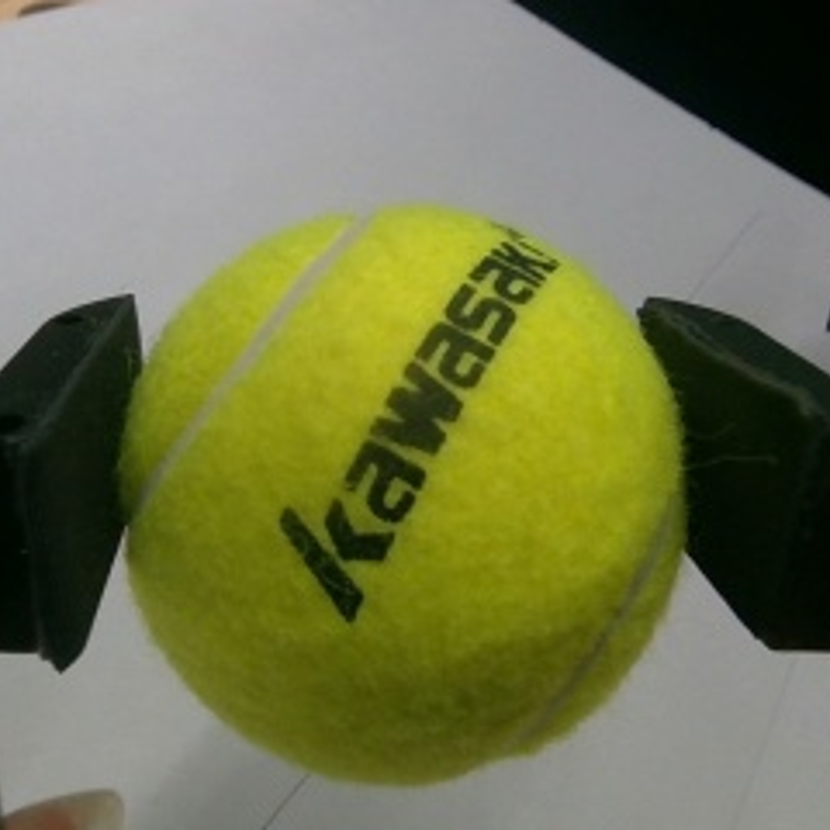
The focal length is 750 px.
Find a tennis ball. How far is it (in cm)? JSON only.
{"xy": [402, 451], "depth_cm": 7.6}
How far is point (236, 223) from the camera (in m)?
0.285
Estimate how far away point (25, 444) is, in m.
0.075
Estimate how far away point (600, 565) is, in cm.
7.8
